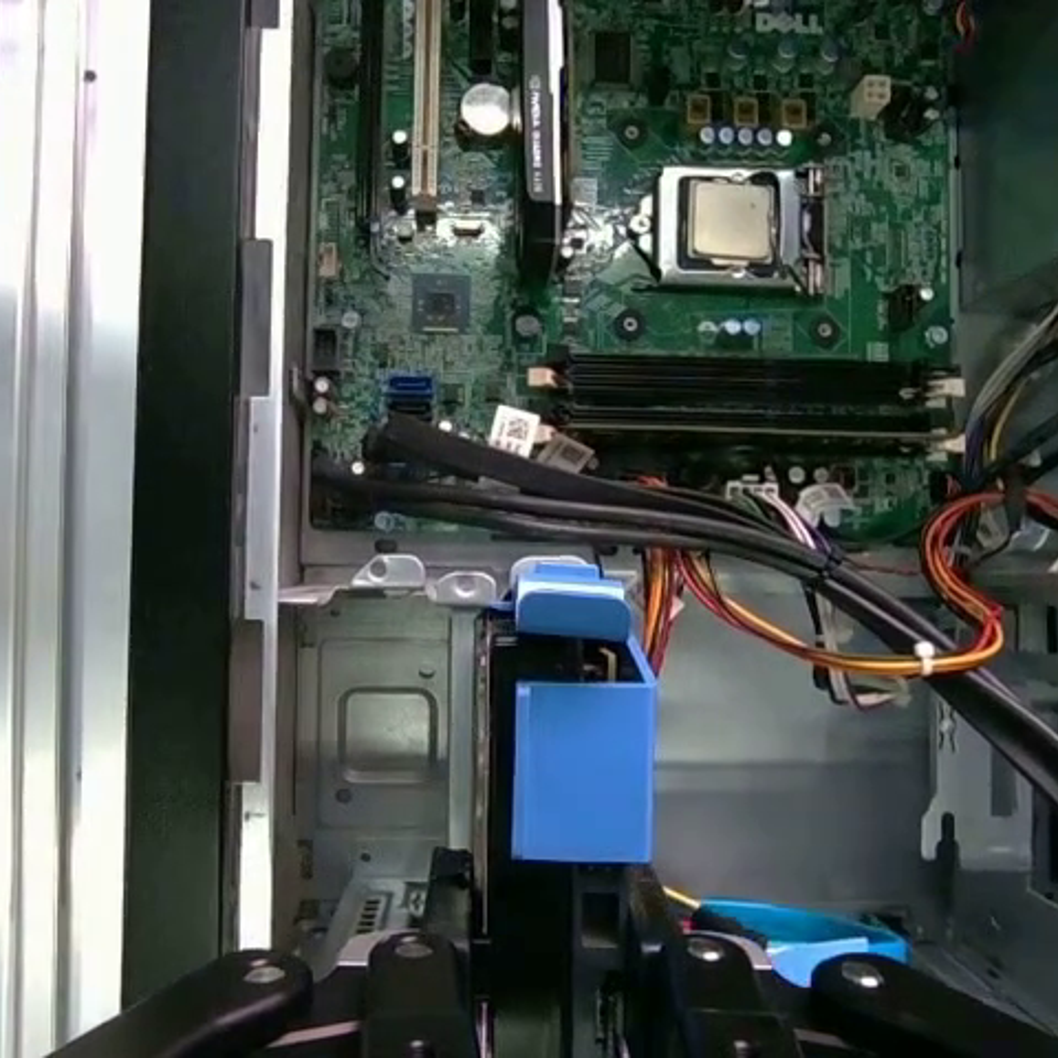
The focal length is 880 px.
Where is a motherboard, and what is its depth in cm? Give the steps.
Location: (633, 236)
Edge pixels: (314, 270), (951, 270)
Span in the image = 951 - 314 = 637 px
True span ≈ 24.3 cm
Distance = focal length × true span / span in the image = 880 × 24.3 / 637 = 33.6 cm
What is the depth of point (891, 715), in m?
0.341
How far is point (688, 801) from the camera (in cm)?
33.6
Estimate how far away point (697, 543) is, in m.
0.262
